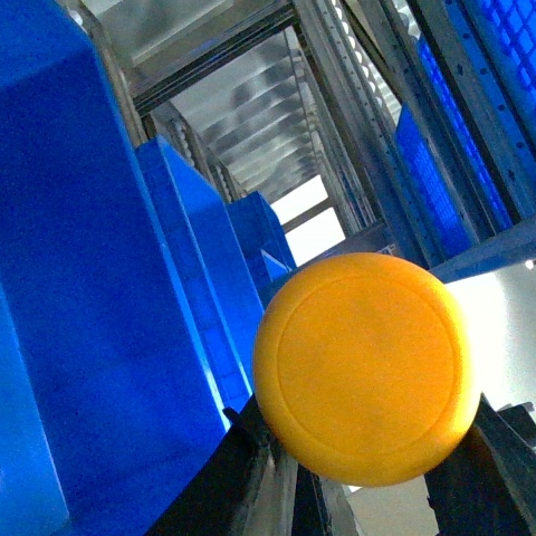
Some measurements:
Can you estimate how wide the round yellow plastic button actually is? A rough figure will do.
0.03 meters
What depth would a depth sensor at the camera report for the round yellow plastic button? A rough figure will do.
0.07 meters
